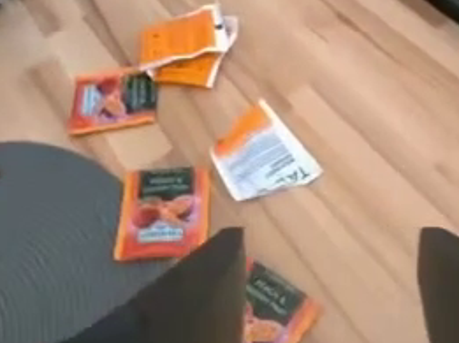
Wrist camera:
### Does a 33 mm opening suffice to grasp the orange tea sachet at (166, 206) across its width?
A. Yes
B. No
B.

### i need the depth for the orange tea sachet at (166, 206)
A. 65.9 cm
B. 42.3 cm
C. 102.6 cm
B.

